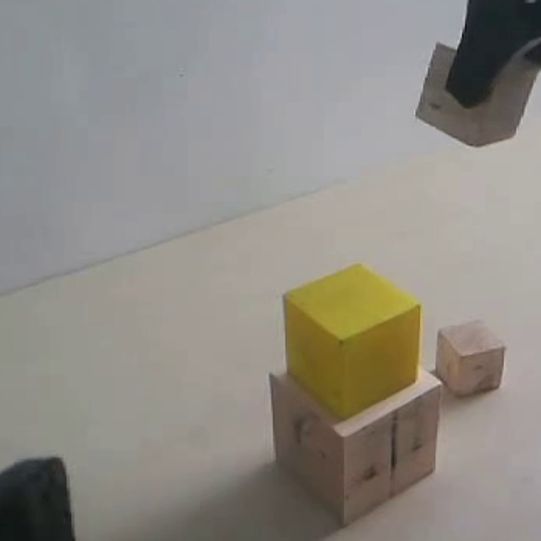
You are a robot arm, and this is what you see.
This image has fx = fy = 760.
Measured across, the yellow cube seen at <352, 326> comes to 9.2 cm.
